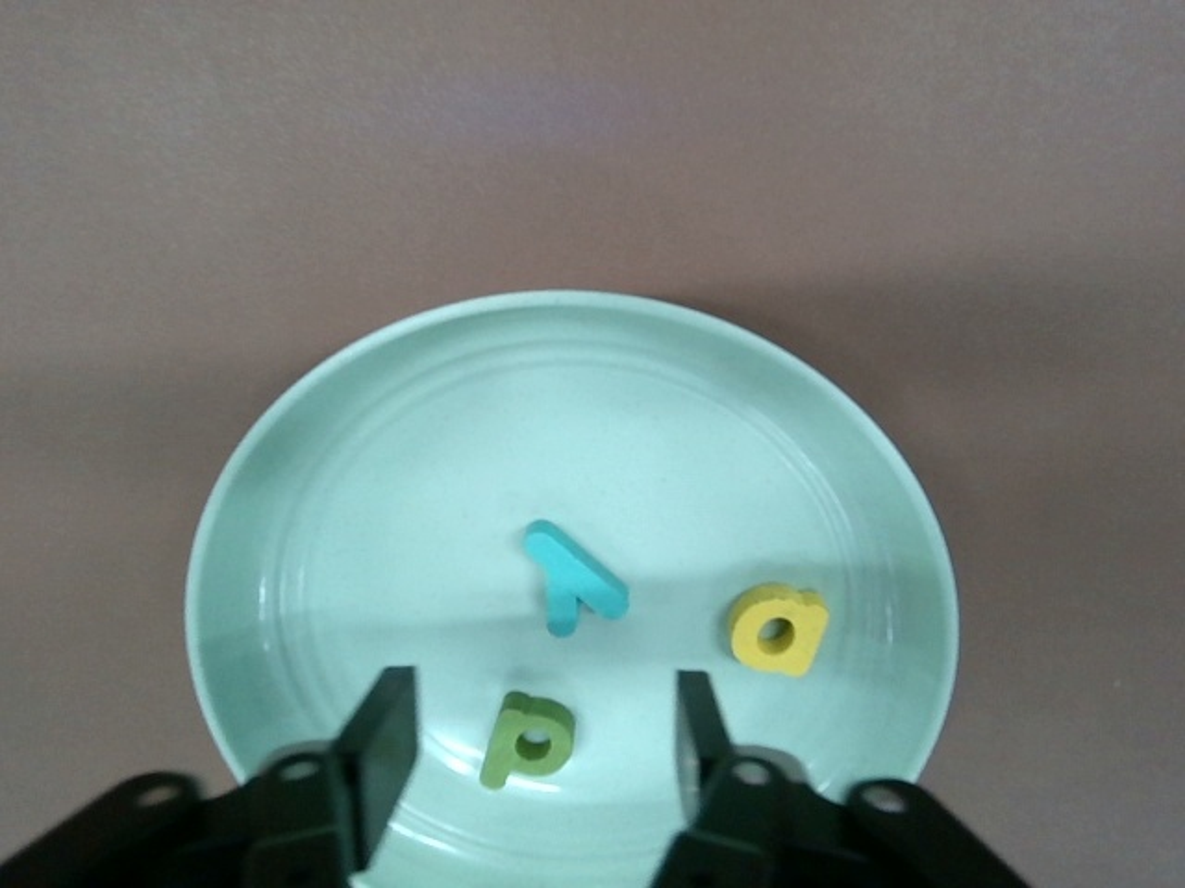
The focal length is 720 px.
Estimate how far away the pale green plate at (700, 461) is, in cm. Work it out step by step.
Actual size ≈ 18.8 cm
Edges: (189, 590), (954, 590)
Size in the image = 954 − 189 = 765 px
Distance = focal length × actual size / size in the image = 720 × 18.8 / 765 = 17.7 cm
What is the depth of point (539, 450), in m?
0.187
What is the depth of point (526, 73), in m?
0.165
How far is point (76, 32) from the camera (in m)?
0.165
